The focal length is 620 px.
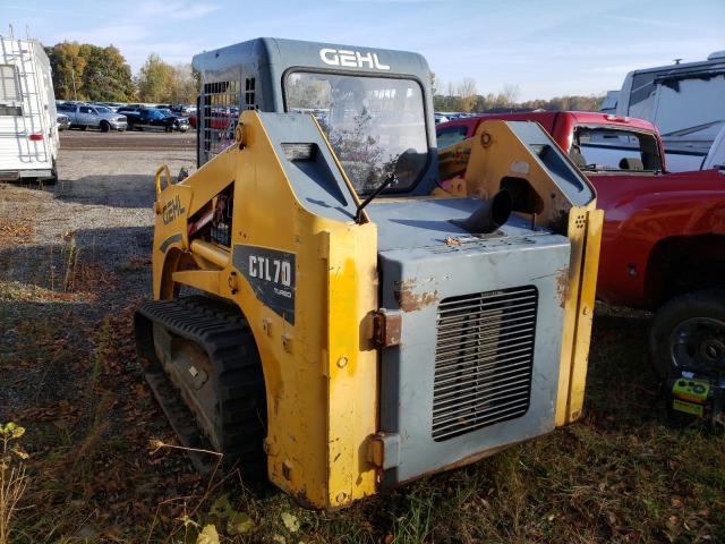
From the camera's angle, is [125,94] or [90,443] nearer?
[90,443]

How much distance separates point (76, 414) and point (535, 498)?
2926mm

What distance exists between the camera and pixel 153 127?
39.9 meters

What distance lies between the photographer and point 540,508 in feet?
10.4

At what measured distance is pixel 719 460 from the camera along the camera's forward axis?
11.5 feet

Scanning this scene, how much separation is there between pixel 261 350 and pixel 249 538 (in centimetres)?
89

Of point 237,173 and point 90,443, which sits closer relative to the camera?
point 237,173

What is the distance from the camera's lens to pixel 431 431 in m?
2.70

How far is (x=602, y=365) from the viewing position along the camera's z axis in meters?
4.88

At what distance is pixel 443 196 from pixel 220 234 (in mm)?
1362

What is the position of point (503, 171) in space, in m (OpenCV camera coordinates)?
(0.80, -0.57, 3.49)

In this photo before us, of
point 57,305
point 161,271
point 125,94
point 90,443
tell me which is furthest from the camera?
point 125,94

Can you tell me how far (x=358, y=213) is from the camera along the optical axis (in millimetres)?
2477

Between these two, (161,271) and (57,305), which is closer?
(161,271)

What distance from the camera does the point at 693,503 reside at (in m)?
3.21

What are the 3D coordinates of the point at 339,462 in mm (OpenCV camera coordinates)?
(-94, 772, 2494)

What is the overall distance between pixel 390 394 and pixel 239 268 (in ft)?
3.21

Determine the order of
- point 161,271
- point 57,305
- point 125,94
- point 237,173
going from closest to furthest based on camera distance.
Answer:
1. point 237,173
2. point 161,271
3. point 57,305
4. point 125,94

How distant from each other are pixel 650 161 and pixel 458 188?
363 cm

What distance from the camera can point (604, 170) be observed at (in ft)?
19.4

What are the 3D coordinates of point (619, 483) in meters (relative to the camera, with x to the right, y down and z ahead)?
(1.41, 1.16, 3.39)

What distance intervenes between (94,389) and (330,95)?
2655 mm

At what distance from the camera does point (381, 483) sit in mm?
2633
